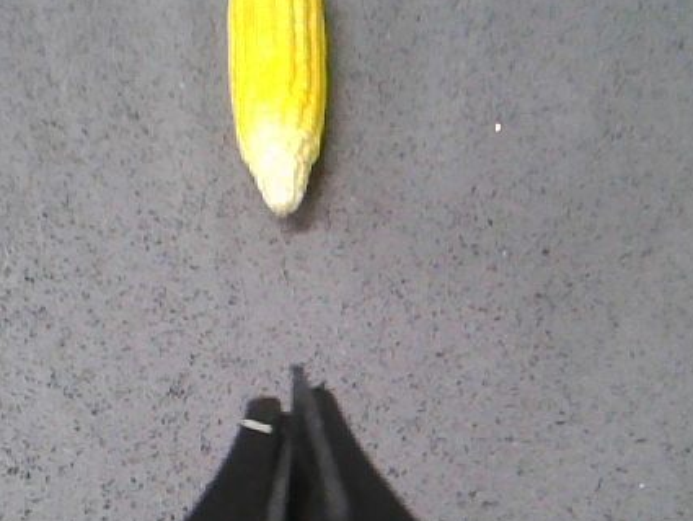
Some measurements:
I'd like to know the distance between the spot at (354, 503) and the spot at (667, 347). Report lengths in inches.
10.9 inches
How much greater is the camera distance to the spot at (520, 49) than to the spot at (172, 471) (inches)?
6.2 inches
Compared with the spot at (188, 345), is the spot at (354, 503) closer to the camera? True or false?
True
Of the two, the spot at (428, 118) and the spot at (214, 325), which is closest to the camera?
The spot at (214, 325)
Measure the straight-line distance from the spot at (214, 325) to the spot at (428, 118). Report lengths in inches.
6.3 inches
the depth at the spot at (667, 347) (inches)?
13.1 inches
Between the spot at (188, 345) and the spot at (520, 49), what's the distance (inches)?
9.9 inches
